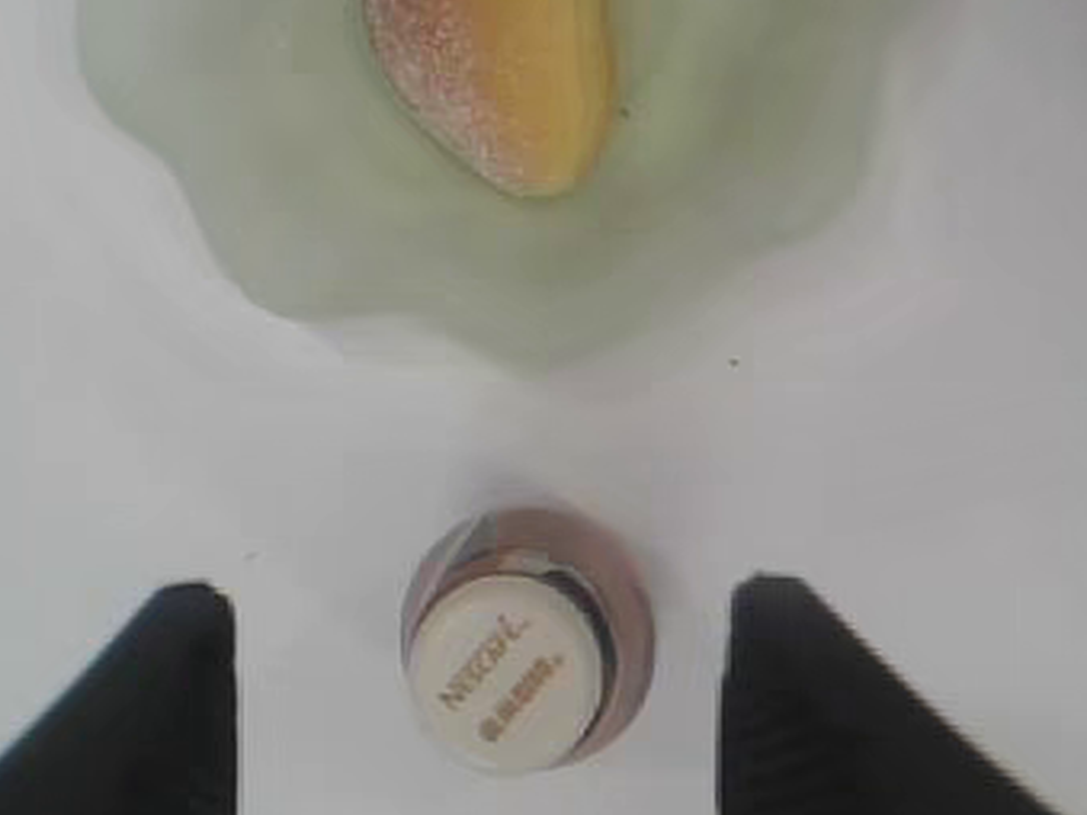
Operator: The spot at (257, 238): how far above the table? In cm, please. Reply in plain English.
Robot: The spot at (257, 238) is 4.8 cm above the table.
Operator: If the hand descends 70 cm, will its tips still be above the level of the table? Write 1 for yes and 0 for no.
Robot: 0
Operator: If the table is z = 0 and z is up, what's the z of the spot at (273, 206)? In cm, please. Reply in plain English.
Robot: The spot at (273, 206) is 4.0 cm above the table.
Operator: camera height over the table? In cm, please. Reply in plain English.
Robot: The lens's height over the table is 43.2 cm.
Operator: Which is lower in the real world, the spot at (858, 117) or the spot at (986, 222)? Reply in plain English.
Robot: Of the spot at (858, 117) and the spot at (986, 222), the spot at (986, 222) is lower.
